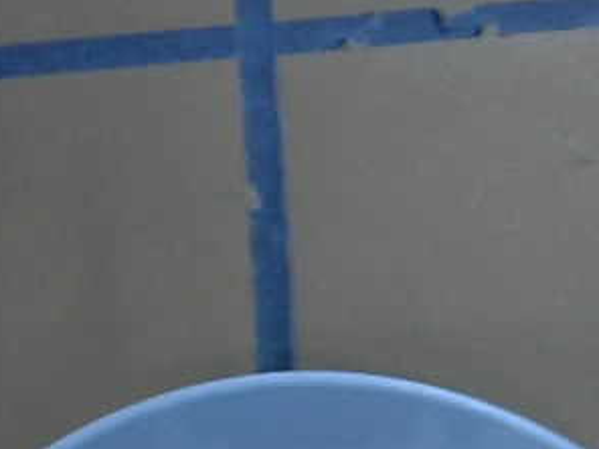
Q1. How far from the camera would you say pixel x=496, y=282 is? No need to be exact.
A1. The distance between the lens and pixel x=496, y=282 is 22 cm.

Q2. Depth estimate for pixel x=156, y=33, please. No need to be exact.
A2. The z-distance from the camera to pixel x=156, y=33 is 25 cm.

Q3. Which is nearer to us in this shot, pixel x=432, y=207 or pixel x=241, y=411?
A3. In this photo, of pixel x=432, y=207 and pixel x=241, y=411, the one closer to the camera is pixel x=241, y=411.

Q4. Using depth, how far is pixel x=241, y=411 from pixel x=1, y=168? No need to be exact.
A4. As the crow flies, pixel x=241, y=411 to pixel x=1, y=168 is 9 cm.

Q5. camera to pixel x=142, y=391 distance pls
No need to be exact.
A5. The distance between the lens and pixel x=142, y=391 is 22 cm.

Q6. How far away does pixel x=1, y=168 sit from the point where this was shot? No need to be exact.
A6. From where the picture was taken, pixel x=1, y=168 is about 24 cm away.

Q7. What depth would a depth sensor at the camera report for pixel x=130, y=209? No need to be exact.
A7. Looking through the camera, pixel x=130, y=209 is about 24 cm away.

Q8. Please estimate how far pixel x=130, y=209 lies from pixel x=156, y=33. No need to be exact.
A8. Pixel x=130, y=209 and pixel x=156, y=33 are 5 cm apart.

